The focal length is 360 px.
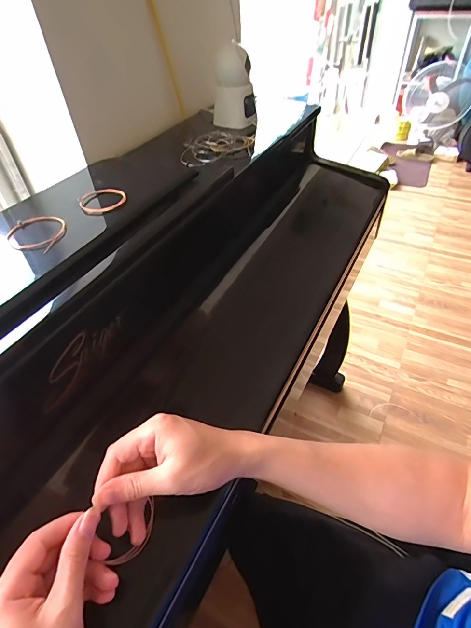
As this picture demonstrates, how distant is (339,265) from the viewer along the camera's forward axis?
1194mm

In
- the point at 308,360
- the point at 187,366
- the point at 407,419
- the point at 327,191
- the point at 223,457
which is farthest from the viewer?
the point at 187,366

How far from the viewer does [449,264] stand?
1.689 meters

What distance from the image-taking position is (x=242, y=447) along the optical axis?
0.328m

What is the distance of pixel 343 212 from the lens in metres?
0.932

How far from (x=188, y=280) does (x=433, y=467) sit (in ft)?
3.415

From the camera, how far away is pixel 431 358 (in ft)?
4.475

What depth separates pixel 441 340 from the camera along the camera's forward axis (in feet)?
4.681

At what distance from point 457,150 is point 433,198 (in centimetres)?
52.9

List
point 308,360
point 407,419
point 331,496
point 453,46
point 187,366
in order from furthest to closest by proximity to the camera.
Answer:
point 453,46 > point 187,366 > point 308,360 > point 407,419 > point 331,496

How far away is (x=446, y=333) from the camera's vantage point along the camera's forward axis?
1.442 meters

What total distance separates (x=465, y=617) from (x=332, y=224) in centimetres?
84.5

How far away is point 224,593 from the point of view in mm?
900

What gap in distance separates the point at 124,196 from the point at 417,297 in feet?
4.784

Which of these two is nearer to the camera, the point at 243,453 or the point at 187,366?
the point at 243,453

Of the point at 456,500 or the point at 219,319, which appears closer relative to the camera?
the point at 456,500

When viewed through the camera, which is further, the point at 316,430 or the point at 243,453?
the point at 316,430

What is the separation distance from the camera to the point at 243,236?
1.119 meters

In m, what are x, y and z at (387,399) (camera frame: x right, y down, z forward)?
(0.530, 0.297, 1.261)

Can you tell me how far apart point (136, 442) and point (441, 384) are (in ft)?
4.235

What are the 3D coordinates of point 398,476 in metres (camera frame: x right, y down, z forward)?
(0.155, 0.155, 0.344)

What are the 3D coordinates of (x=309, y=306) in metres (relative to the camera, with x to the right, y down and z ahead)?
(0.277, -0.030, 1.361)

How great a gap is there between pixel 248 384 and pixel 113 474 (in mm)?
1309
